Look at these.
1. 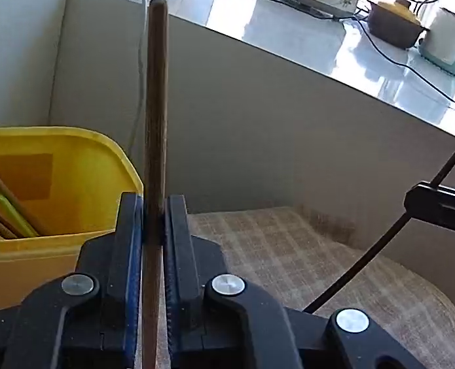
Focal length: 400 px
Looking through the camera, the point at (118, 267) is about eighty-seven millimetres away.
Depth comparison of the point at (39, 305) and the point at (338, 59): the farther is the point at (338, 59).
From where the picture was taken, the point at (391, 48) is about eight hundred seventy-nine millimetres away.
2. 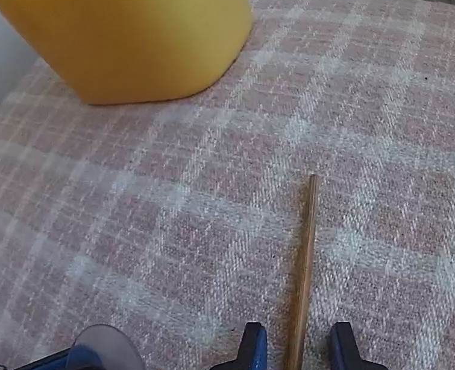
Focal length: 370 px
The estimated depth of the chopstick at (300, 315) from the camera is one hundred eighteen millimetres.
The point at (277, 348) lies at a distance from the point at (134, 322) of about sixty-one millimetres.
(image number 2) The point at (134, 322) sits one hundred forty-two millimetres from the camera.
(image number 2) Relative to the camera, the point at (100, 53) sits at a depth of one hundred eighty-three millimetres.
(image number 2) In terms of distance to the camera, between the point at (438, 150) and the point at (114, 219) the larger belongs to the point at (114, 219).
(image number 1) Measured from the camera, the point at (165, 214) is one hundred twelve millimetres away.
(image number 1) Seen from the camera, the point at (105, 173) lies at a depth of three hundred eleven millimetres.
